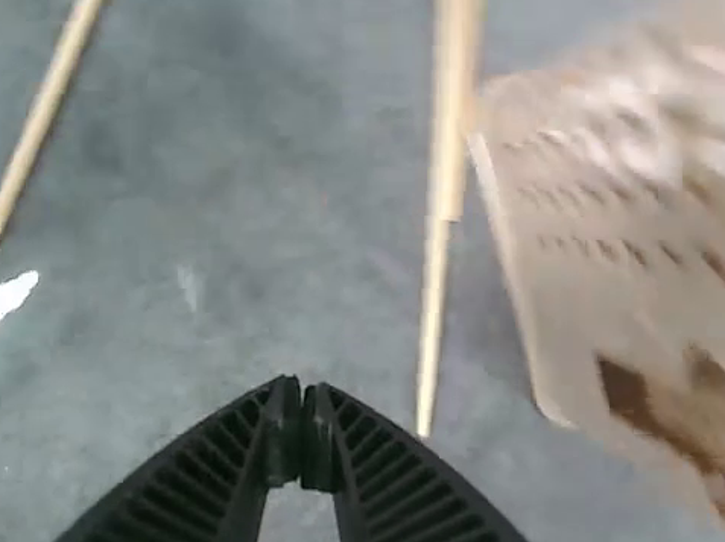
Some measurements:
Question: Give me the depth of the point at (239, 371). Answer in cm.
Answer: 26.6 centimeters.

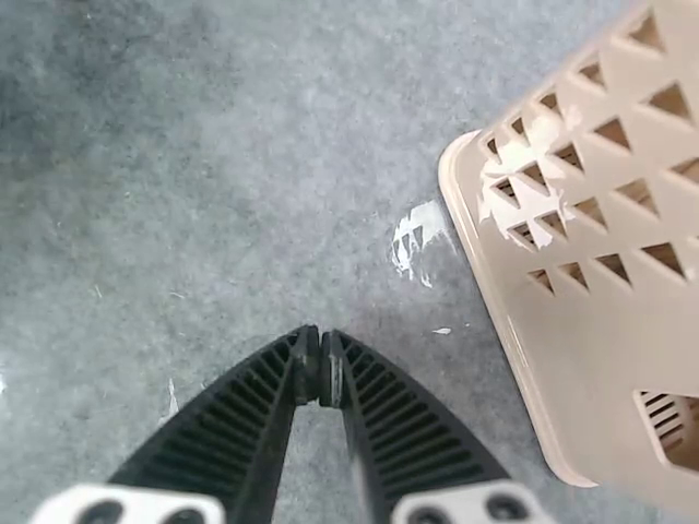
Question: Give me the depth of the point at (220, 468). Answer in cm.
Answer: 8.3 centimeters.

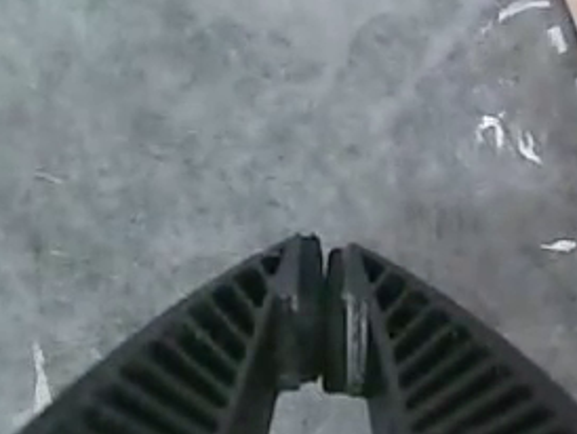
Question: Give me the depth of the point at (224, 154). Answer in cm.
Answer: 17.4 centimeters.

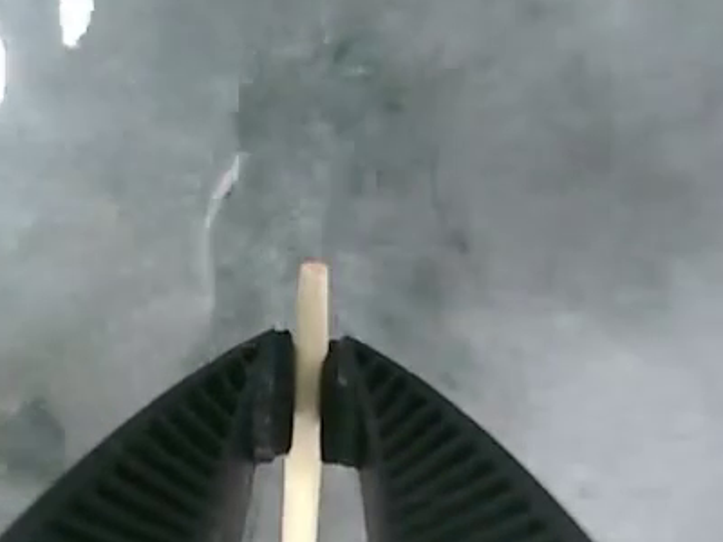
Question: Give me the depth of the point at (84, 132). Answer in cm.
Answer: 14.1 centimeters.

